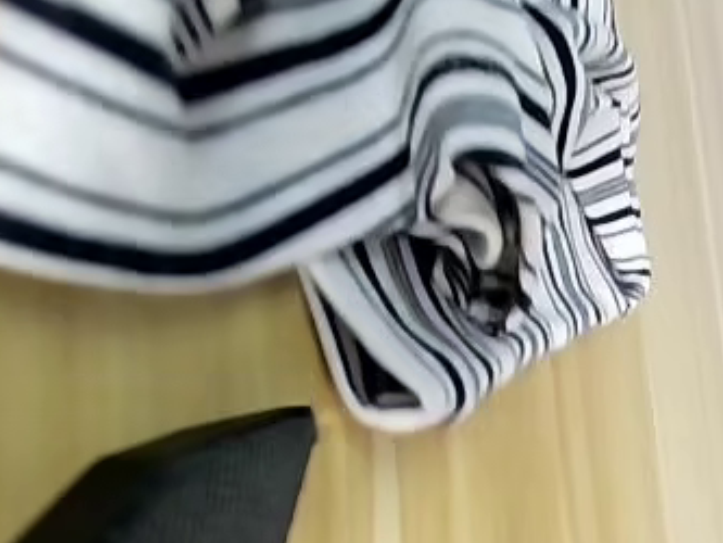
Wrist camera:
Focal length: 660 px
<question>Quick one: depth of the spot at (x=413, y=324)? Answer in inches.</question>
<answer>5.2</answer>
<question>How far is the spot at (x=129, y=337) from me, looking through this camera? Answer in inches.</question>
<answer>4.3</answer>
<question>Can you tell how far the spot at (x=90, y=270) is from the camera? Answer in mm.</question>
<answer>104</answer>
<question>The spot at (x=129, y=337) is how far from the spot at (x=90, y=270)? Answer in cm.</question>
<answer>1.2</answer>
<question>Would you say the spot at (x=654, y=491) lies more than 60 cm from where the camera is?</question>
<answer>No.</answer>
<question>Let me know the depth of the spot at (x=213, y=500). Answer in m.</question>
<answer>0.075</answer>
